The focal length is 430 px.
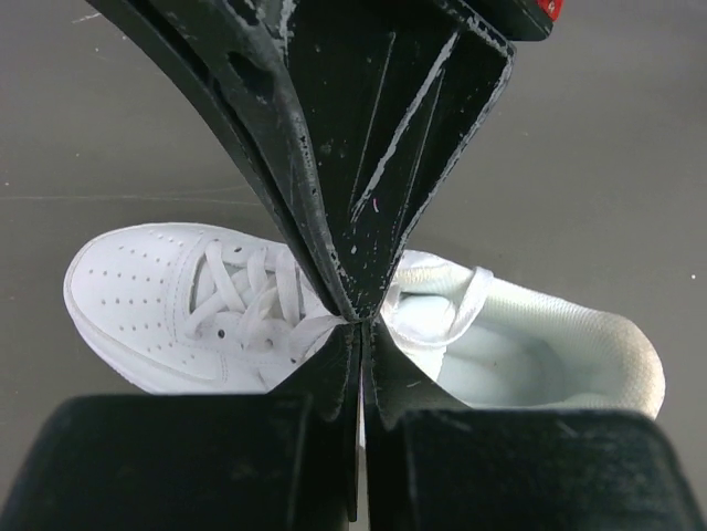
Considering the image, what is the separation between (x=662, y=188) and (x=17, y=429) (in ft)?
1.488

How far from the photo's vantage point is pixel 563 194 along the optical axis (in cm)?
31.2

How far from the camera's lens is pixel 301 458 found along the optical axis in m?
0.035

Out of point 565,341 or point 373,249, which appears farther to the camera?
point 565,341

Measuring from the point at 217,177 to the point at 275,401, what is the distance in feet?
0.933

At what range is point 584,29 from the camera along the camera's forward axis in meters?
0.360

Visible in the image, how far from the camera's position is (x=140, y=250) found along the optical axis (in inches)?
8.56

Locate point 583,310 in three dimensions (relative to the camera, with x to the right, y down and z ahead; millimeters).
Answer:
(97, 19, 186)

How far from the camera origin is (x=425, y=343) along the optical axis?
16.4 centimetres

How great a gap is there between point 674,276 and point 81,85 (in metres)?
0.443

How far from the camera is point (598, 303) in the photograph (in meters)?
0.290

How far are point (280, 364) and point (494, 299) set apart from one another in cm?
9.9

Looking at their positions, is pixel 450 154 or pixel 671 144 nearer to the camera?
pixel 450 154

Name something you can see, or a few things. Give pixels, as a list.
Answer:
- thin white lace (312, 328)

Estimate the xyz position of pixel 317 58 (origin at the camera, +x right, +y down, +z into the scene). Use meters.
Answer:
(-0.008, -0.039, 0.081)

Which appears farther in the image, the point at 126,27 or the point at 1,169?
the point at 1,169

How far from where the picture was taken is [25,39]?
0.313 meters

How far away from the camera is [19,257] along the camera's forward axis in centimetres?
26.8
